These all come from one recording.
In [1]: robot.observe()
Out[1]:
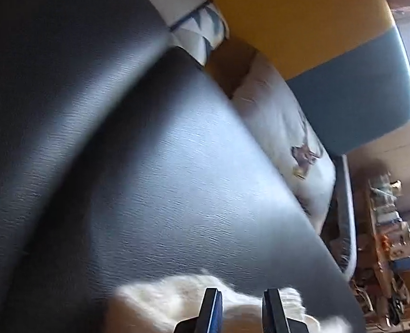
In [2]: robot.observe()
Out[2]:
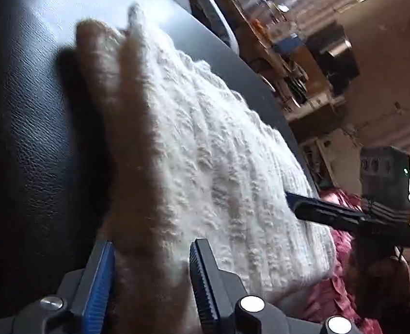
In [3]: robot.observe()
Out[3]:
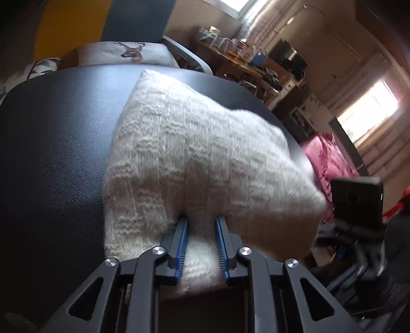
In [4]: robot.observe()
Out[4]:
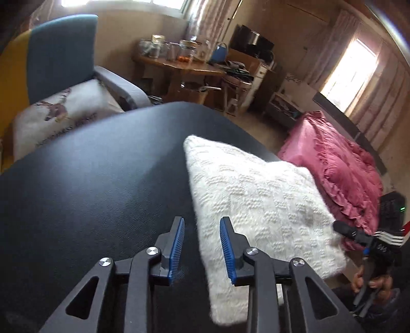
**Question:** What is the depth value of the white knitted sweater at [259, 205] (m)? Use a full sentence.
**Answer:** The distance between the lens and the white knitted sweater at [259, 205] is 0.186 metres.

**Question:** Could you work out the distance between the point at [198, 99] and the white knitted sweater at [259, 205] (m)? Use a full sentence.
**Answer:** The 3D distance between the point at [198, 99] and the white knitted sweater at [259, 205] comes to 0.970 metres.

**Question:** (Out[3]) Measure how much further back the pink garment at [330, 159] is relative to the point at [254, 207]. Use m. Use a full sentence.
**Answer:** Along the optical axis, the pink garment at [330, 159] is offset behind the point at [254, 207] by 0.781 metres.

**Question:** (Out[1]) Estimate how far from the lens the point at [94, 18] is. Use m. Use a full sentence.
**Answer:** From where the picture was taken, the point at [94, 18] is about 0.207 metres away.

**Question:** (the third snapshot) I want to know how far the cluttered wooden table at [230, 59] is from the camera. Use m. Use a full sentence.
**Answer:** The image puts the cluttered wooden table at [230, 59] at a depth of 0.836 metres.

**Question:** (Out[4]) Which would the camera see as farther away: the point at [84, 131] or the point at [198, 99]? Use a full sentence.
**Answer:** Between the point at [84, 131] and the point at [198, 99], the one lying at greater depth is the point at [198, 99].

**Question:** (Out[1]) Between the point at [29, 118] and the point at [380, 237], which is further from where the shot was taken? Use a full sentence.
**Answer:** Measured from the camera, the farther of the point at [380, 237] and the point at [29, 118] is the point at [380, 237].

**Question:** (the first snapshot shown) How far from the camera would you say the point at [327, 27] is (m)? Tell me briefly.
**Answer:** The depth at the point at [327, 27] is 0.679 metres.

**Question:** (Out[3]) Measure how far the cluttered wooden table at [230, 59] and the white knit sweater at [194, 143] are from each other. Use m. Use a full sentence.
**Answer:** The estimated distance from the white knit sweater at [194, 143] to the cluttered wooden table at [230, 59] is 1.082 metres.

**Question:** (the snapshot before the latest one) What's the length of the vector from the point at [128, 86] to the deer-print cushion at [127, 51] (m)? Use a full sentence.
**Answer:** In the real scene, the point at [128, 86] and the deer-print cushion at [127, 51] are separated by 0.445 metres, point to point.

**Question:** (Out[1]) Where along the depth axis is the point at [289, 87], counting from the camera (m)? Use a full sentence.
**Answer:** The distance between the lens and the point at [289, 87] is 0.803 metres.

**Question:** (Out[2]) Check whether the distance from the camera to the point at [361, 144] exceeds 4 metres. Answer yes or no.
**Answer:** no

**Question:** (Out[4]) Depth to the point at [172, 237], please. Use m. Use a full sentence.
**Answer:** In camera coordinates, the point at [172, 237] has a depth of 0.091 metres.

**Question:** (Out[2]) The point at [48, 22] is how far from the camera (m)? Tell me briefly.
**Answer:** The depth at the point at [48, 22] is 0.196 metres.

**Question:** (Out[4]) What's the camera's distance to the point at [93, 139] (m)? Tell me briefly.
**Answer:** The point at [93, 139] is at a depth of 0.260 metres.

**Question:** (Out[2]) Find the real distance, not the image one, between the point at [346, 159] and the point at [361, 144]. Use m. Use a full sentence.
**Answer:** Going straight from the point at [346, 159] to the point at [361, 144] covers 0.235 metres.

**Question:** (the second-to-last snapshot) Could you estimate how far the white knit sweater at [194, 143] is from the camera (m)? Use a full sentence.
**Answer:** The distance from the camera to the white knit sweater at [194, 143] is 0.112 metres.

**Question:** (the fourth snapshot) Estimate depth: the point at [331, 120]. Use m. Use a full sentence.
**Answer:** From the lens, the point at [331, 120] is about 1.596 metres away.

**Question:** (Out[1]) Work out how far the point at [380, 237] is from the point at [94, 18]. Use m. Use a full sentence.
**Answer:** The distance from the point at [380, 237] to the point at [94, 18] is 1.382 metres.

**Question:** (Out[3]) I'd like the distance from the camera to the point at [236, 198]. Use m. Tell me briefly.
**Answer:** The depth of the point at [236, 198] is 0.119 metres.

